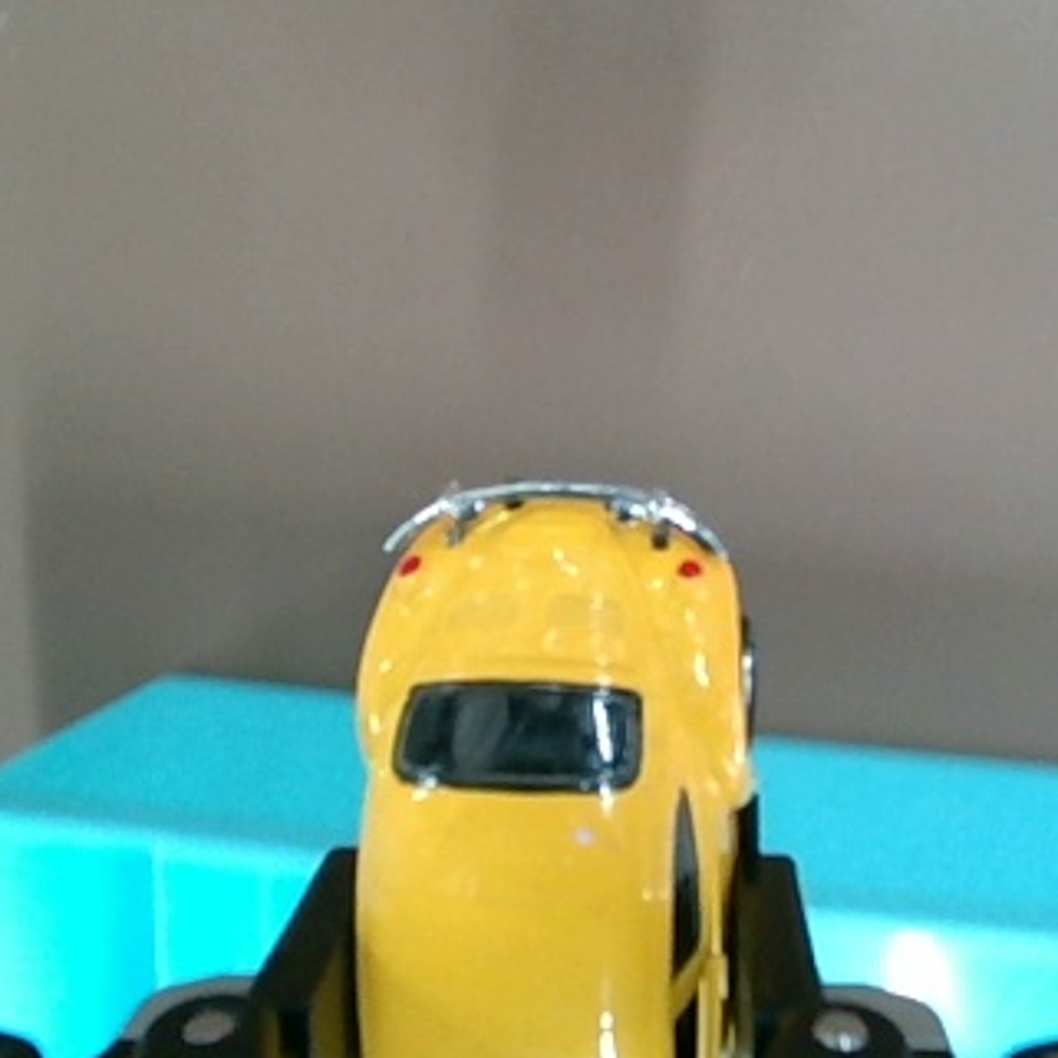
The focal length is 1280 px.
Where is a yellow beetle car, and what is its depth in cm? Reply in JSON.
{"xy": [558, 657], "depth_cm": 13.3}
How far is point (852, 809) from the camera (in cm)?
30.7
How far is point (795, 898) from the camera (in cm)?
14.5
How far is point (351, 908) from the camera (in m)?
0.142
